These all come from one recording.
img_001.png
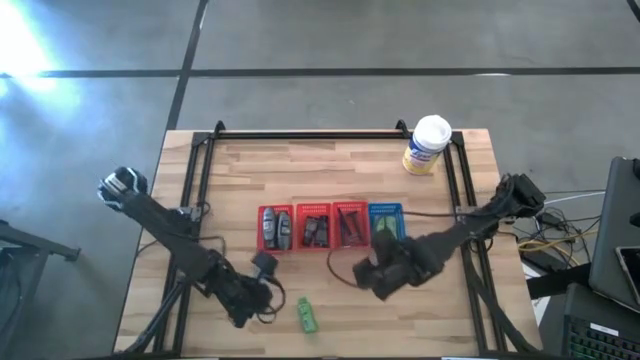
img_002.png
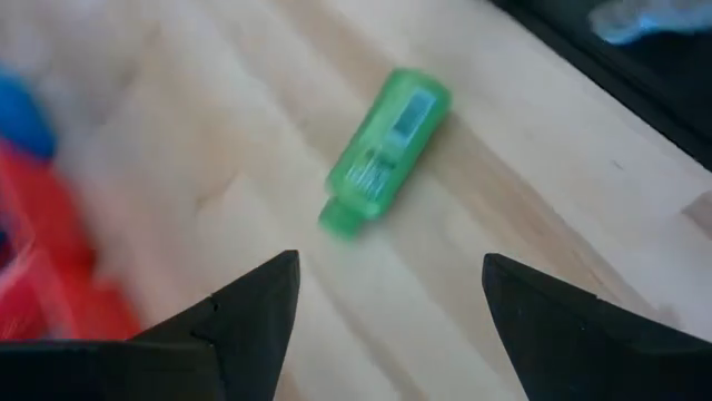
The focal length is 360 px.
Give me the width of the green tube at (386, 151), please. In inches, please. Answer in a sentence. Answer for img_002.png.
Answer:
The estimated width of the green tube at (386, 151) is 1.5 in.
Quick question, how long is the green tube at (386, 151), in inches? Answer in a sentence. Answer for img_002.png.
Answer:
The longest measurement of the green tube at (386, 151) is around 3.9 in.
